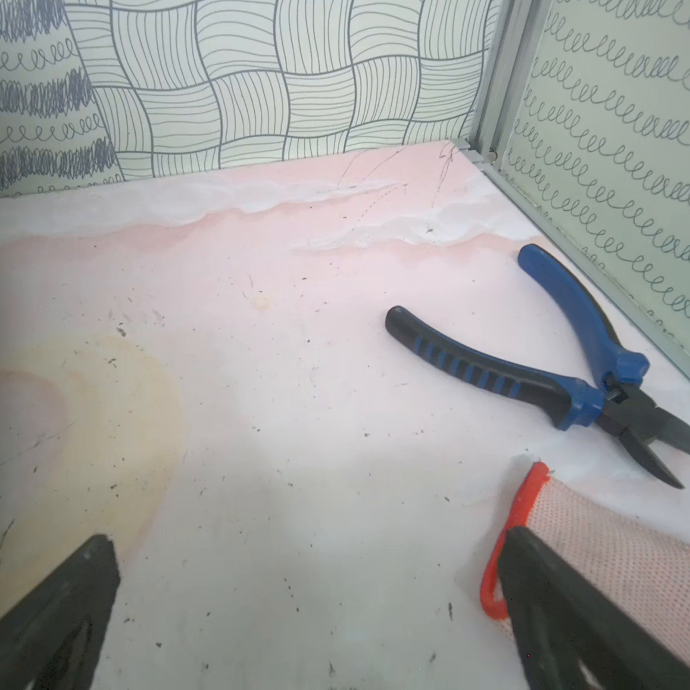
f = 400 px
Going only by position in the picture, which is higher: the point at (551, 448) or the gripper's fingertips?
The point at (551, 448)
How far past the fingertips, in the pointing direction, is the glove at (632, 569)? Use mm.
32 millimetres
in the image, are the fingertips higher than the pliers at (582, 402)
No
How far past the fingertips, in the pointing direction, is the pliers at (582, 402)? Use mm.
93 millimetres
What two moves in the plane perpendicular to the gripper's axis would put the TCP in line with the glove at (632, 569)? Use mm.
120 millimetres to the right, 51 millimetres down
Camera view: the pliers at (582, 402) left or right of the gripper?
Right
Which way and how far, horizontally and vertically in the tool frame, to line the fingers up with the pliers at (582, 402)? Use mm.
131 millimetres to the right, 26 millimetres down
